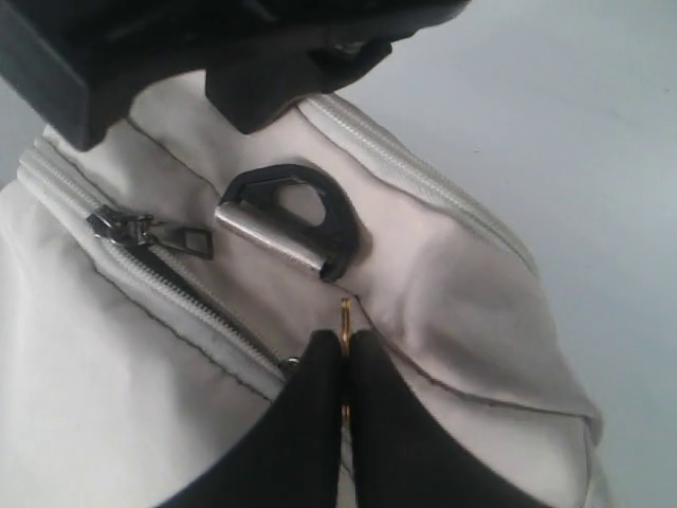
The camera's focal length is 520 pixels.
Q1. What is the Euclidean distance between the point at (628, 93) and the point at (545, 114)? (in cm)
A1. 6.2

Q2. What is the Euclidean distance between the point at (637, 469) and the point at (94, 329)? (in cm)
A2. 25.9

Q3. What is the Euclidean distance between the point at (279, 93) and the point at (195, 139)? (in cm)
A3. 4.2

Q4. Quick one: depth of the point at (628, 93)? (in cm)
A4. 39.8

Q5. i need the depth for the point at (282, 406)
(in cm)
A5. 8.4

Q6. Between the point at (279, 93) and the point at (195, 139), which is further from where the shot was taken?
A6. point at (195, 139)

Q7. How far from the camera would you say the point at (637, 469) is? (in cm)
A7. 25.7

Q8. Between the point at (94, 329) and the point at (545, 114), what's closest to the camera?
A8. point at (94, 329)

